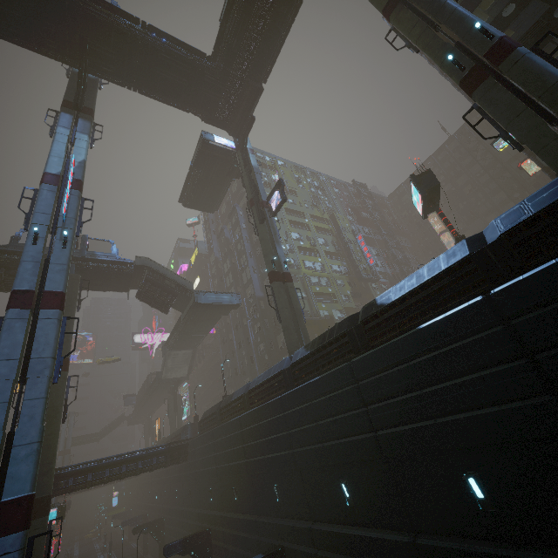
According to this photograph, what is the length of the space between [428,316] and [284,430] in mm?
10743

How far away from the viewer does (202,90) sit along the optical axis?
28.1 meters

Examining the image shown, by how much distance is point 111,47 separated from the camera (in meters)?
23.7

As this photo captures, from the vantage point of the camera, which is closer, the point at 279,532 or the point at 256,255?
the point at 279,532

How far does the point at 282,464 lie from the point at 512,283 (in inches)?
564

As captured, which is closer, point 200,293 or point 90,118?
point 90,118

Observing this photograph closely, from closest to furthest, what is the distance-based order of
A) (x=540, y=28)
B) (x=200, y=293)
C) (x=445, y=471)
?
(x=445, y=471), (x=540, y=28), (x=200, y=293)

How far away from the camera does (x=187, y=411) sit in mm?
65125

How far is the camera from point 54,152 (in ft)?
64.3

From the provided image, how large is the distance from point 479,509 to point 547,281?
6694 mm

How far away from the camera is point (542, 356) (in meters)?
6.97

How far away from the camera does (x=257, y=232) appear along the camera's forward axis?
26422mm

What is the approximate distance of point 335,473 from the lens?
41.3 ft

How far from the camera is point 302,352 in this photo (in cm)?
1612

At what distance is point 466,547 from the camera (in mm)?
8016

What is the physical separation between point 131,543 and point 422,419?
69093mm

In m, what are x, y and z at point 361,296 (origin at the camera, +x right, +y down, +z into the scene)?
(14.26, 2.94, 48.28)

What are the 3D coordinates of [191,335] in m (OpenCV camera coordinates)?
(-13.31, 8.54, 42.38)

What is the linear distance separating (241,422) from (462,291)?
17.4 meters

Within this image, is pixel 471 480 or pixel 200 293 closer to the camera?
pixel 471 480

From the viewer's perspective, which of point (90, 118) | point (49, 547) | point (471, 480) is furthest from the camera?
point (90, 118)

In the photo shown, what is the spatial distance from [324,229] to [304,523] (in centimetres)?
4732

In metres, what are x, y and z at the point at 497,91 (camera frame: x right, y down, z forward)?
(9.43, -8.08, 12.05)
